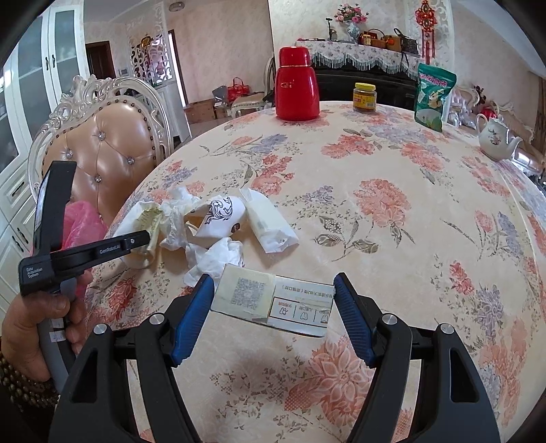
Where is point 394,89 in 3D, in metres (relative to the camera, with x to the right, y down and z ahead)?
(1.361, -1.538, 1.721)

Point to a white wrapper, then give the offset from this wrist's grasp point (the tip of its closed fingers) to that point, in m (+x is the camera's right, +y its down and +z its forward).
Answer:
[270, 225], offset (-0.006, -0.036, 0.095)

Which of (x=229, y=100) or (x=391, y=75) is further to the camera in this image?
(x=229, y=100)

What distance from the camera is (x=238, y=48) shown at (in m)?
2.69

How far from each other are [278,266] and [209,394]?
0.477 feet

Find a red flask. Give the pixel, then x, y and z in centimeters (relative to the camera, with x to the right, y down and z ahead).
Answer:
(297, 89), at (6.5, -38.2, 49.9)

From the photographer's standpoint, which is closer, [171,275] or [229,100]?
[171,275]

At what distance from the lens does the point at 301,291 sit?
111mm

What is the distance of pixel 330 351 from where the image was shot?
0.483 ft

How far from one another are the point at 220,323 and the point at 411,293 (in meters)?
0.19

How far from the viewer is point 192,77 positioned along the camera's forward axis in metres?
3.04

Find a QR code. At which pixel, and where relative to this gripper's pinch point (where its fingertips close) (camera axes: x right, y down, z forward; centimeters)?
[270,300], offset (-0.3, 0.4, -2.0)

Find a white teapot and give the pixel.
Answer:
(497, 138)

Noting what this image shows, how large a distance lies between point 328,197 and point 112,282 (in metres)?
0.33

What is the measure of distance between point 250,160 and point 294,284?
32.8 cm

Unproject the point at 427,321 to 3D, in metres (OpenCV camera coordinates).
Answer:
(0.148, 0.094, 0.147)

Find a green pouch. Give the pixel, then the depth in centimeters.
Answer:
[433,99], 46.2 centimeters

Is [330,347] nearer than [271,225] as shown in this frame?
Yes

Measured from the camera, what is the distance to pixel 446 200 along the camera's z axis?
0.883ft

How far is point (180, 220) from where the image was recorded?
208mm

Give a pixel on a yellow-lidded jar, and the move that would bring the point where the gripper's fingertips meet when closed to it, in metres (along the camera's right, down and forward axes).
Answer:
[365,97], offset (0.317, -0.482, 0.456)

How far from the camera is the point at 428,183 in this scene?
1.002 feet

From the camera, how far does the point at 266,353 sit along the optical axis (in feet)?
0.50
